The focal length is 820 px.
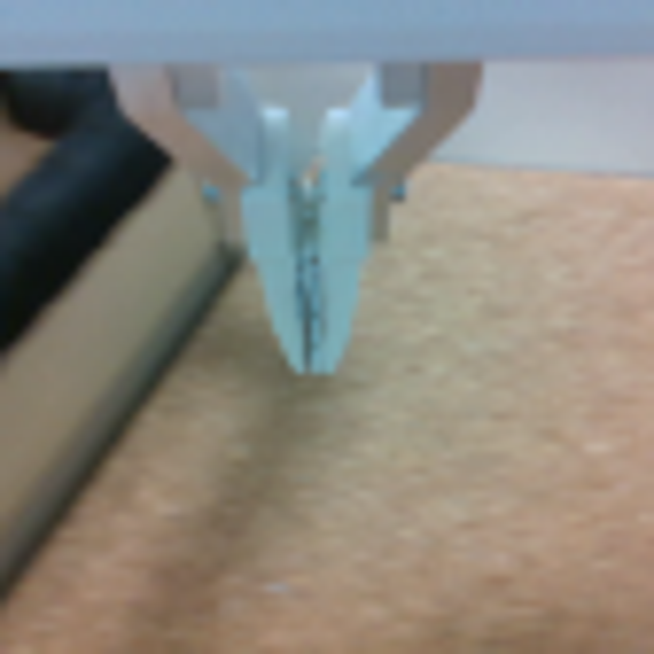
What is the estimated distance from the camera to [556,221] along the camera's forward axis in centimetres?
40.9

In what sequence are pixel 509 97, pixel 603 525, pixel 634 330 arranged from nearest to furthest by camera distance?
pixel 603 525
pixel 634 330
pixel 509 97

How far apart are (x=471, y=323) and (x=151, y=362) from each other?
0.16m

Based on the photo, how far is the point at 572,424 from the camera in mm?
330

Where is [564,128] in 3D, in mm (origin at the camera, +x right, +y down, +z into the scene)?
(118, -103, 424)

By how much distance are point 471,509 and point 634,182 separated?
7.88 inches

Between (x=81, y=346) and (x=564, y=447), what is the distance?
217 mm

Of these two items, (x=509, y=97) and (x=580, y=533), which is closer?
(x=580, y=533)

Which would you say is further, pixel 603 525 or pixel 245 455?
pixel 245 455

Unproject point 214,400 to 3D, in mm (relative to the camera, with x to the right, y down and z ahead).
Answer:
(-56, 34, 383)

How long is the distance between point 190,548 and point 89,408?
0.286 feet

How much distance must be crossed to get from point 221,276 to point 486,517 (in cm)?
20.8

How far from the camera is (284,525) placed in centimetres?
32.9

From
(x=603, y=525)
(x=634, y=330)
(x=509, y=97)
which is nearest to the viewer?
(x=603, y=525)

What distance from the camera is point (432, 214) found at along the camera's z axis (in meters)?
0.43

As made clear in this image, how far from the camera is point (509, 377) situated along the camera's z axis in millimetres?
352

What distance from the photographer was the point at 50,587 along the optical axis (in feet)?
1.10

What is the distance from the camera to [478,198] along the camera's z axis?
43.3 cm

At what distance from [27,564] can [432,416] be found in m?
0.18

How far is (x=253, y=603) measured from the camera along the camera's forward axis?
12.18 inches

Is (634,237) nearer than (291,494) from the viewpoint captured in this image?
No

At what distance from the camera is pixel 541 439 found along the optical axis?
0.33 meters

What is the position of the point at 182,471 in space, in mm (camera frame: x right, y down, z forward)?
(-67, 63, 360)
